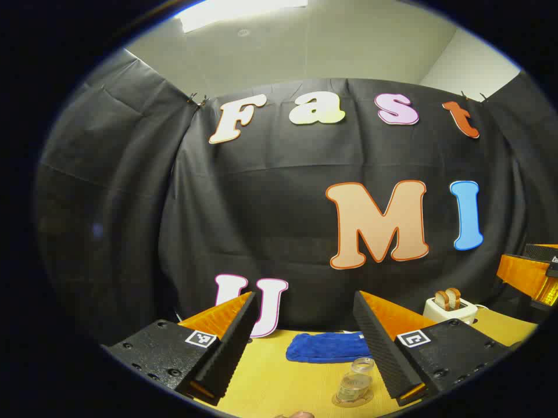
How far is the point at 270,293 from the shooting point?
0.590m

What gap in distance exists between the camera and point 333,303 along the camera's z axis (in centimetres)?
53.3

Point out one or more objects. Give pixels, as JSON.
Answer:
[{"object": "water bottle", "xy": [355, 383]}]

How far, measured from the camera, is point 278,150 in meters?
0.671

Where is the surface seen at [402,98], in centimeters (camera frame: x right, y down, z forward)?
(54.5, -60.3, 57.4)

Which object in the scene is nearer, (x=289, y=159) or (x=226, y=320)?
(x=226, y=320)

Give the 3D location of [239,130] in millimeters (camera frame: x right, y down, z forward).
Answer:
(-190, -400, 768)

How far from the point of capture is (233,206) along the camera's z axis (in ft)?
2.257

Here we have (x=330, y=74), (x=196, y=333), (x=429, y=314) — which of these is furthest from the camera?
(x=330, y=74)

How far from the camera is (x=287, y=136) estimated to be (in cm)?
67.8

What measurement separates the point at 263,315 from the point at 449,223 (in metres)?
0.747

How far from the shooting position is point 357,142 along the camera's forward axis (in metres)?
0.583

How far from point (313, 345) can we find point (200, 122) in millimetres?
1235

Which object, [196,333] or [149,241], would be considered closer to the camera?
[196,333]

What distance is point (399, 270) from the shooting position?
0.474 m

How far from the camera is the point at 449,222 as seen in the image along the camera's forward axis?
43.4 centimetres

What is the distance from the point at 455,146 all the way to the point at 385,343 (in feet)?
2.744

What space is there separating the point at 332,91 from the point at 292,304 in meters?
1.052
